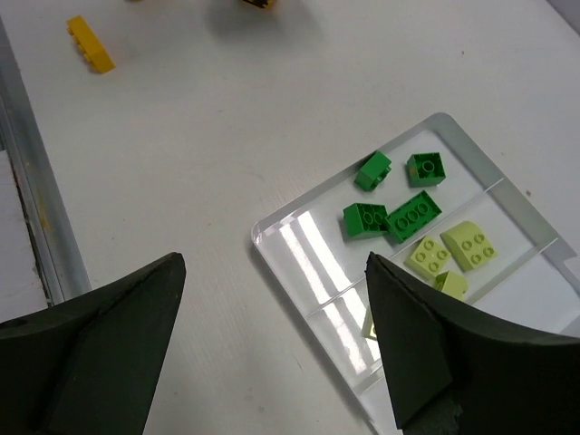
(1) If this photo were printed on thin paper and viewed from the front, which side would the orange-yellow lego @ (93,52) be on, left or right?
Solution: left
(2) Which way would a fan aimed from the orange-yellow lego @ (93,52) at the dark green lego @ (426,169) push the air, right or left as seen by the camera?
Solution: right
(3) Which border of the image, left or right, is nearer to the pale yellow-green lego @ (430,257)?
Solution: right
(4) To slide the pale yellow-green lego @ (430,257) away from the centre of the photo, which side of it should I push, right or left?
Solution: left
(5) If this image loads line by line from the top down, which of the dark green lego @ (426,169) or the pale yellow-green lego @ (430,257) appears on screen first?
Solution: the dark green lego
